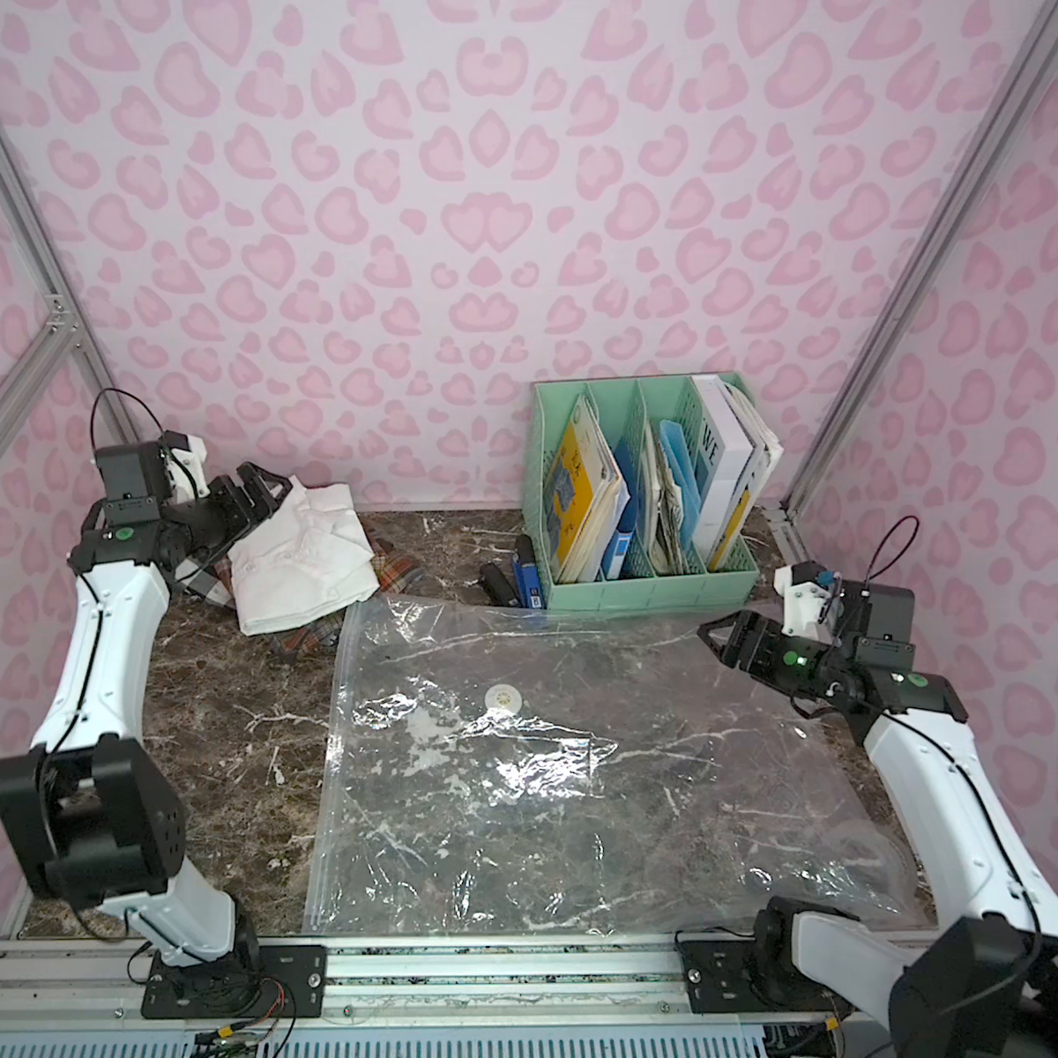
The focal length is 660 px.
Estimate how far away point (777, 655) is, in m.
0.716
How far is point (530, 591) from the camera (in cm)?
106.1
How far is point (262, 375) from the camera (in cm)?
106.3
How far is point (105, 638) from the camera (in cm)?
51.4
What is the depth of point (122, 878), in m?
0.468
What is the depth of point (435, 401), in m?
1.104
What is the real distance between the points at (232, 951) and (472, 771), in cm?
37.7
